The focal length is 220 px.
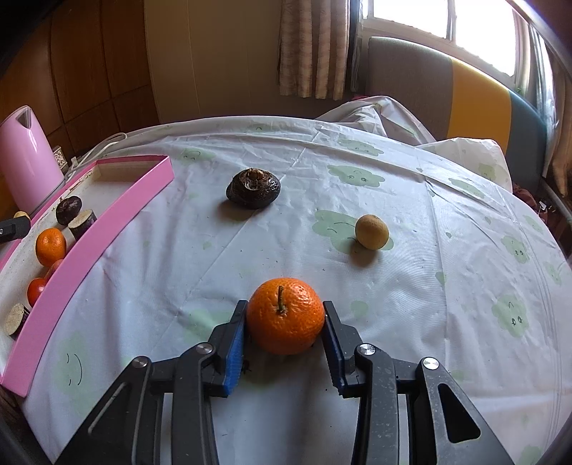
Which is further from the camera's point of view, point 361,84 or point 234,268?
point 361,84

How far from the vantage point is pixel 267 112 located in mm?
1099

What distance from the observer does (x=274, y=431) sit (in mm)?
78

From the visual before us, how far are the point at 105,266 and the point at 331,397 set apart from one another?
19.4 cm

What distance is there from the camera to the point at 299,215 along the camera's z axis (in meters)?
0.18

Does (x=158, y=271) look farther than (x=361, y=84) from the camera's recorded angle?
No

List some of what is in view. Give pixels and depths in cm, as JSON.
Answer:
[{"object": "mandarin", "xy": [285, 315], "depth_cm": 9.2}, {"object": "dark wrinkled fruit", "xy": [252, 187], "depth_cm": 18.2}, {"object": "tablecloth", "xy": [447, 286], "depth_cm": 13.3}]

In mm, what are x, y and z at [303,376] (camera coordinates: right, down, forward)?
(10, 64, 99)

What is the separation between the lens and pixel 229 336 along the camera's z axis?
0.09 meters

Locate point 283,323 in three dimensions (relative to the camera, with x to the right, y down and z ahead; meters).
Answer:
(0.000, 0.031, 0.090)

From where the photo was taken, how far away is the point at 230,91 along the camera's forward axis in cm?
105.4

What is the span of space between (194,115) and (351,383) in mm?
1674

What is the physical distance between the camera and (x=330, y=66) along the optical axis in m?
0.69

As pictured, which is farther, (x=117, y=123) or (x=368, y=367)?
(x=117, y=123)

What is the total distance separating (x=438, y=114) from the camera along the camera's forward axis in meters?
0.63

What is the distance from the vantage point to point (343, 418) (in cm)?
8.2

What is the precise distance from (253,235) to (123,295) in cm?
11.1

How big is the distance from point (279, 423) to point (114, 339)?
0.369 feet
